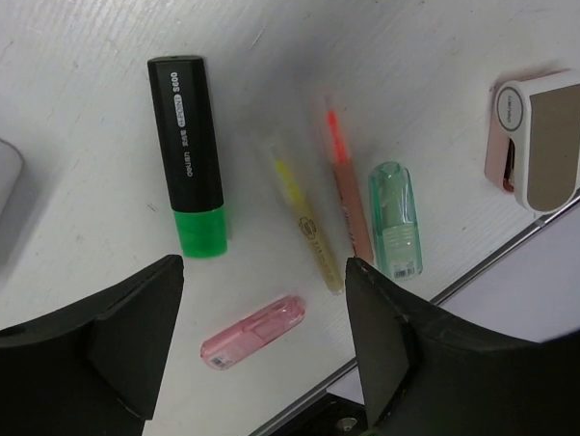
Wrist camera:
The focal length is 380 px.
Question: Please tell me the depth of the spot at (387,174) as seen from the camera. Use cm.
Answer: 20.6cm

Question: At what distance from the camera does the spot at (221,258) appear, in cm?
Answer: 23.4cm

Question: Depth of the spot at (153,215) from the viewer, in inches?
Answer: 8.3in

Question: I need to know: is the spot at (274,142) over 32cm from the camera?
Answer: No

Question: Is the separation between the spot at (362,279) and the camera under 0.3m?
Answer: Yes

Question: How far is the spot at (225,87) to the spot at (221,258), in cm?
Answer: 10.4cm

